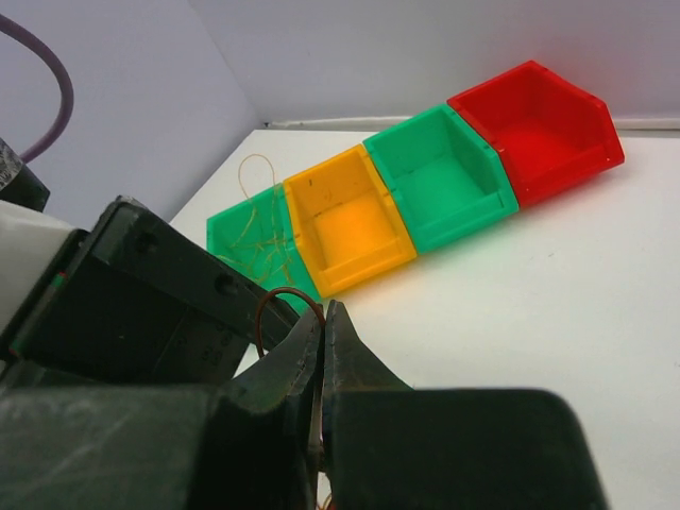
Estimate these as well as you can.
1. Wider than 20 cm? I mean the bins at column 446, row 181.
no
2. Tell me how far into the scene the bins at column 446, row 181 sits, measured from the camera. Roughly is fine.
56 cm
